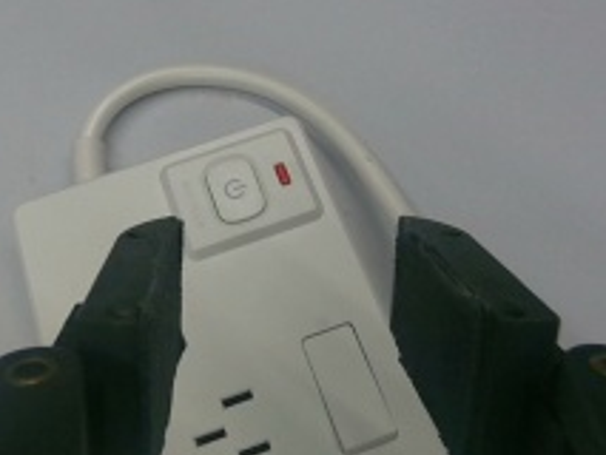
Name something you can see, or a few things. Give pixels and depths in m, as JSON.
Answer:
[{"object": "button", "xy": [237, 191], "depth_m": 0.165}, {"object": "red light", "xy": [283, 174], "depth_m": 0.168}]

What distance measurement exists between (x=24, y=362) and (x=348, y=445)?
95 millimetres

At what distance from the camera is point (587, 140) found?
0.206 meters

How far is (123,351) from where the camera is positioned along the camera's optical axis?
7.1 cm

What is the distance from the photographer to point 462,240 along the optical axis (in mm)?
98

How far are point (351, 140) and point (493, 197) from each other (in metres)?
0.047

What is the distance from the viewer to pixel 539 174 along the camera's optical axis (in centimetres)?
20.1

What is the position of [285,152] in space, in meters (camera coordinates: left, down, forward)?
(0.005, -0.021, 0.171)

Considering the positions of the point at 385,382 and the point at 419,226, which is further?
the point at 385,382

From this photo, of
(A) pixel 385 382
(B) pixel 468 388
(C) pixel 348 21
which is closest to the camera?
(B) pixel 468 388

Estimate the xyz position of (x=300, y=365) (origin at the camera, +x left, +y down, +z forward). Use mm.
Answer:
(1, 34, 152)

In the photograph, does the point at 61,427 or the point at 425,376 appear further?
the point at 425,376

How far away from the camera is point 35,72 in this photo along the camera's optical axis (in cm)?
20.8

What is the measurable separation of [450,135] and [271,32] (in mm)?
71

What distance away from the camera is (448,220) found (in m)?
0.194

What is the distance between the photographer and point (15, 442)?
5.7 cm

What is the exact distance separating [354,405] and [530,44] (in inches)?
5.53

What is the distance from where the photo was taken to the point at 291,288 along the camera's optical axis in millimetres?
159
